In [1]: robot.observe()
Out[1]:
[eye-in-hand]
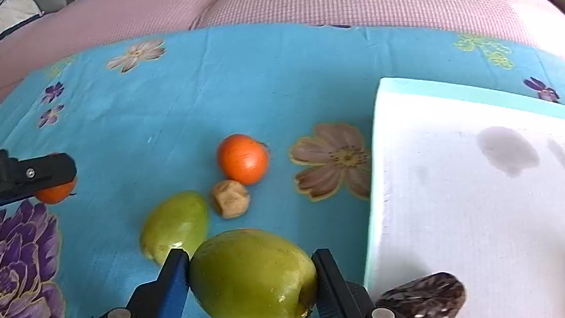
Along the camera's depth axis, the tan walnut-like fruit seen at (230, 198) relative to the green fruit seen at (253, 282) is farther.
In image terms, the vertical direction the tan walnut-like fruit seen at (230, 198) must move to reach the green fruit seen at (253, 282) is down.
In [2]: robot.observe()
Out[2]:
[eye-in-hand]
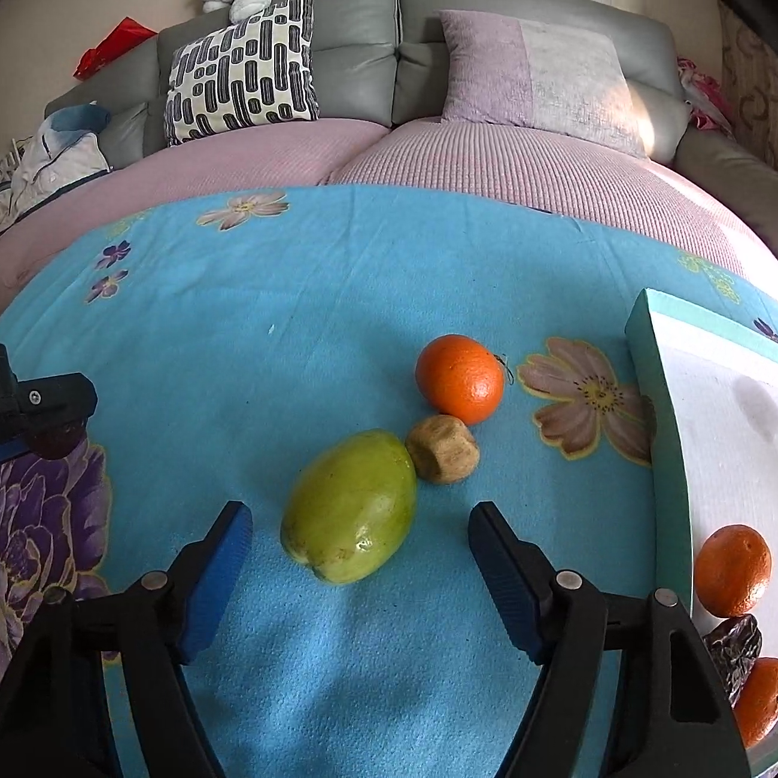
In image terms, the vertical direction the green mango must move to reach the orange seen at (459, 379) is up.
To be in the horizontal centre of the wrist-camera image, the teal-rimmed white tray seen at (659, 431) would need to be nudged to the left.
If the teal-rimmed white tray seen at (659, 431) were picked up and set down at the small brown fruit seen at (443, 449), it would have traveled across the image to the left.
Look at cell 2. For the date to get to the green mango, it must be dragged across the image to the right.
